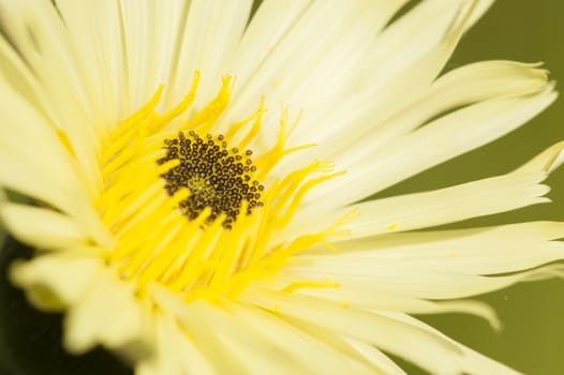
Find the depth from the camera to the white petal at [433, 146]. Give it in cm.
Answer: Looks like 9.1 centimetres.
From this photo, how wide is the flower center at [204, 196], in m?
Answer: 0.014 metres
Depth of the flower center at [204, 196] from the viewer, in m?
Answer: Roughly 0.084 metres from the viewpoint.
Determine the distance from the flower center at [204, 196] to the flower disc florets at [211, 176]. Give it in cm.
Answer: Roughly 0.2 centimetres.
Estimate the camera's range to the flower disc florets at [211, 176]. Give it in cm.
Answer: About 8.6 centimetres from the camera.
